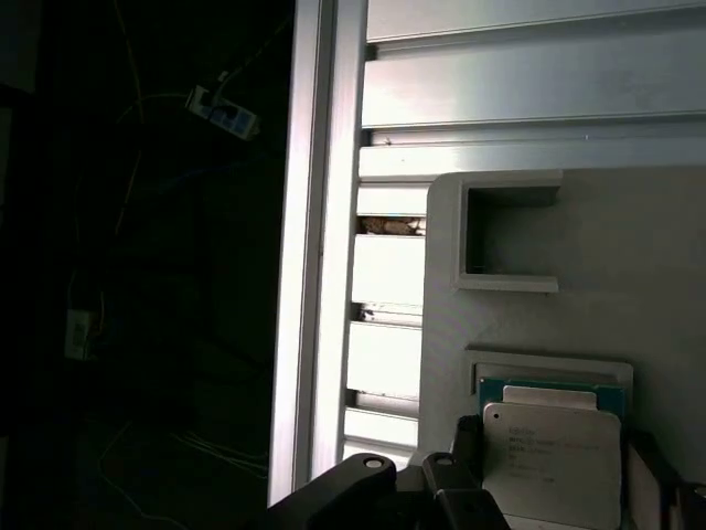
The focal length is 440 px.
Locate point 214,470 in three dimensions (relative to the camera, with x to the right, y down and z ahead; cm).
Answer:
(-35.2, 50.9, 112.1)

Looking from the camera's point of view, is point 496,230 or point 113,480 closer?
point 496,230

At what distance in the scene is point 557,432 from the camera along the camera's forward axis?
153 mm

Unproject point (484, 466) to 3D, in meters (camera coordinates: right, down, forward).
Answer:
(0.049, 0.070, 0.158)

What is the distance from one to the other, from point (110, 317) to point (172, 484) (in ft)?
1.596

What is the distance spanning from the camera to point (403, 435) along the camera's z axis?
6.85 inches

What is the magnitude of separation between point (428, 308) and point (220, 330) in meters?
1.030

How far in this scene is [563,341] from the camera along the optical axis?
14.4 centimetres

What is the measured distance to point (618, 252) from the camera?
139mm

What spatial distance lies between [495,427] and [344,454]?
0.201 ft

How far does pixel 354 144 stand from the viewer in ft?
0.589

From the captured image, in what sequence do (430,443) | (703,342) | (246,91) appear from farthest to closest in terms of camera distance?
(246,91), (430,443), (703,342)

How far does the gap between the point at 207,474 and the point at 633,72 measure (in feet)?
4.051

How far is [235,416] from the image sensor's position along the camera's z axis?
1.102m

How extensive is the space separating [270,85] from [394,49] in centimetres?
100.5

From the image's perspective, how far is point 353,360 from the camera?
181mm

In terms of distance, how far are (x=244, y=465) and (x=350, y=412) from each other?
1043 mm

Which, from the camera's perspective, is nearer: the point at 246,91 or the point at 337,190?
the point at 337,190

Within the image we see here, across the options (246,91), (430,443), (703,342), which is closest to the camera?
(703,342)

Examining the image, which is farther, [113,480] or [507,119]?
[113,480]

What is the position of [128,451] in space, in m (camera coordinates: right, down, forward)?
(-0.621, 0.496, 1.209)

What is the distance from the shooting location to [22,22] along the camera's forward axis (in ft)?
3.928

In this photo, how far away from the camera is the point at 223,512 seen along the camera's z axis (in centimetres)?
111.4
